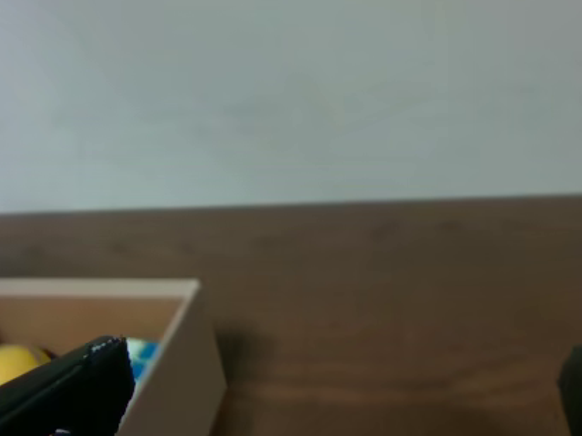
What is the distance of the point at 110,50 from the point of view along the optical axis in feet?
1.948

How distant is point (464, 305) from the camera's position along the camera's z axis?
1.355ft

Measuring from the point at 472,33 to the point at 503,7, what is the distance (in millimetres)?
42

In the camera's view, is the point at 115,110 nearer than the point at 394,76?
No

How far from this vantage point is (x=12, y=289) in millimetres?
366

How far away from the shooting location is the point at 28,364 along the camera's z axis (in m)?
0.351

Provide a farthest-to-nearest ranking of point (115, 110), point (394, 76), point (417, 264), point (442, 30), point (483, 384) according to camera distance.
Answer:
1. point (115, 110)
2. point (394, 76)
3. point (442, 30)
4. point (417, 264)
5. point (483, 384)

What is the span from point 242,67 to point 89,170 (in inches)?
10.76

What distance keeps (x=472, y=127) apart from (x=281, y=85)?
248 mm

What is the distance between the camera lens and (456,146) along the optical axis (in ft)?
1.887

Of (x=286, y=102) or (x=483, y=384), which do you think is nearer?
(x=483, y=384)

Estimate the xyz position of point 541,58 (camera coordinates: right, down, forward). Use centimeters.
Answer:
(29.7, -18.9, 50.9)

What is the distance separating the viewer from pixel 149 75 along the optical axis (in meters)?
0.601

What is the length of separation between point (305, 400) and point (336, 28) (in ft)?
1.343

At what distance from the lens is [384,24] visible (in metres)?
0.523

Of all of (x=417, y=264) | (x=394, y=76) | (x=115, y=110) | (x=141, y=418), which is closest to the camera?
(x=141, y=418)

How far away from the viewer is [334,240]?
55.0 cm

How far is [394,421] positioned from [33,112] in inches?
23.85

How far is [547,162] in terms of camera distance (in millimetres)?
565

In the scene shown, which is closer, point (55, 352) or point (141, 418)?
point (141, 418)

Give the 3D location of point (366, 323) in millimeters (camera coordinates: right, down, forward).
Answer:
(69, 96, 412)

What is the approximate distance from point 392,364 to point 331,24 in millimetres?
387

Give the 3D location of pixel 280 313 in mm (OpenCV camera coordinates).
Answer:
(-9, 91, 442)
